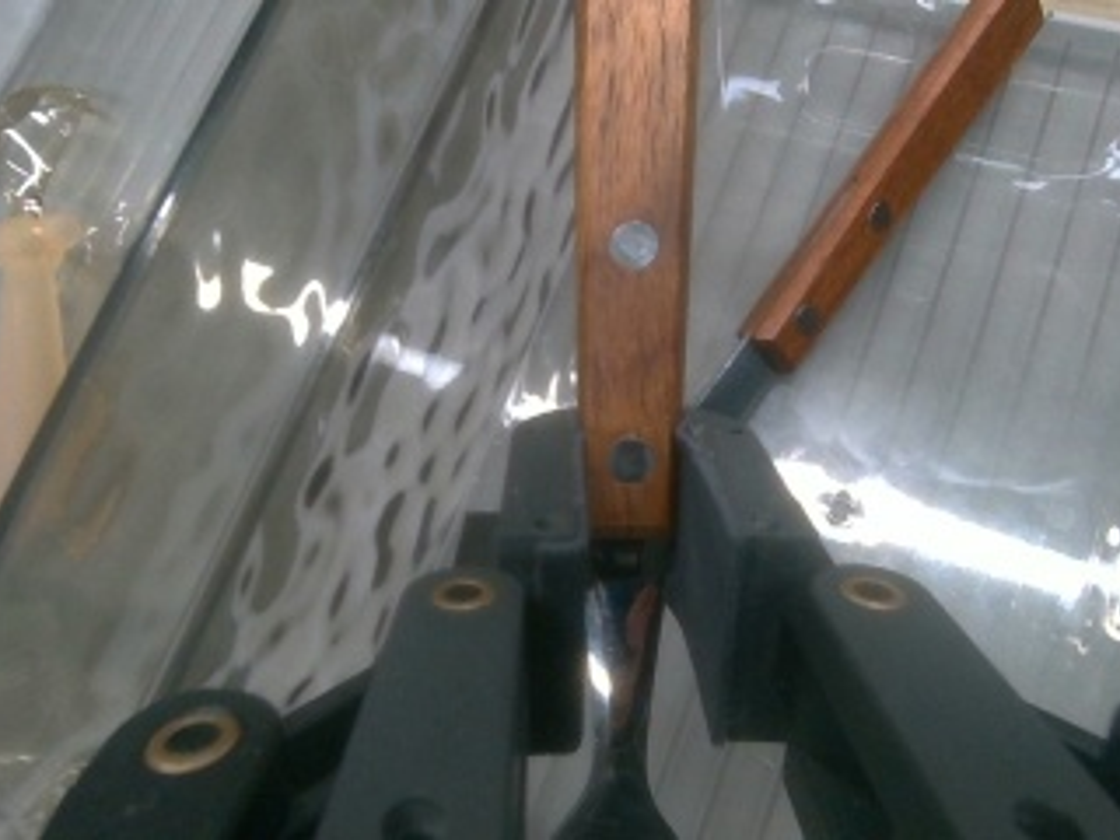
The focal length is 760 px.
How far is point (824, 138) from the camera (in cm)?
17.6
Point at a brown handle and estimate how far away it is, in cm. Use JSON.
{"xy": [971, 68], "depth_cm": 15.9}
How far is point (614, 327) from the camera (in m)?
0.084
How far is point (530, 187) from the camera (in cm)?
18.6
